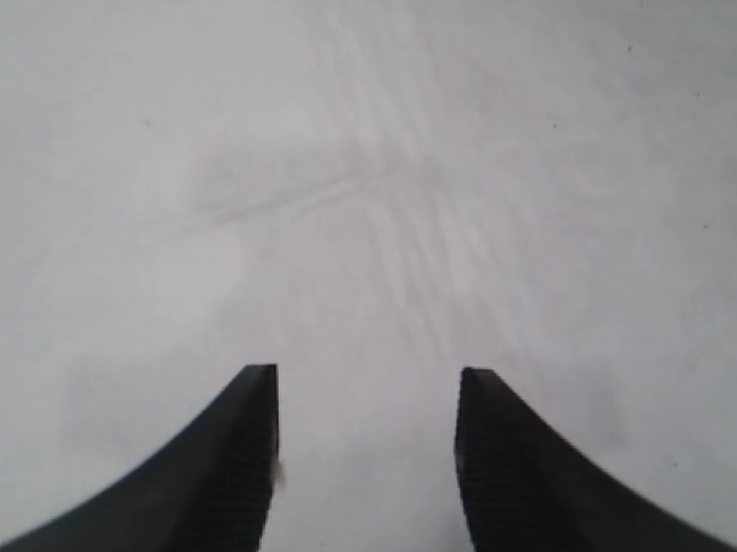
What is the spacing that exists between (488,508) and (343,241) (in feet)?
0.46

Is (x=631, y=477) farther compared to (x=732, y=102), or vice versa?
(x=732, y=102)

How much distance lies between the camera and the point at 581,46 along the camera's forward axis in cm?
27.9

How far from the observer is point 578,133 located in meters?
0.26

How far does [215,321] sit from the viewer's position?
0.21 metres

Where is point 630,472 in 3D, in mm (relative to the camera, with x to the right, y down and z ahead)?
(83, 62, 195)

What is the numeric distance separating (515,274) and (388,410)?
0.07 m

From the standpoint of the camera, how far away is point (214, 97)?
0.26 meters

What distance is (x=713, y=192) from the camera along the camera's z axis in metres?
0.25

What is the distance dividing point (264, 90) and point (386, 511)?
0.576 ft

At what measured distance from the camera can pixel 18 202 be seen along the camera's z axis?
22.7cm

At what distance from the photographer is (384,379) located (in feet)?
0.67

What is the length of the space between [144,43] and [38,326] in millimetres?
137

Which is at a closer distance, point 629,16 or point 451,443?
point 451,443

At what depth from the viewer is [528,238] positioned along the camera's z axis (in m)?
0.23

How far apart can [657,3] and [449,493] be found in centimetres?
26.4

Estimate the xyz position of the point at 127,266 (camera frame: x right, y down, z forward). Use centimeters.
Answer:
(-8.7, -0.3, 21.7)

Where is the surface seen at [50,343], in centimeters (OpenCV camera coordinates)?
(-10.6, 2.2, 20.3)

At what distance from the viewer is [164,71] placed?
260mm

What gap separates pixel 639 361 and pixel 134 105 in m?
0.22

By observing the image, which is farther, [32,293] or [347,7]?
[347,7]
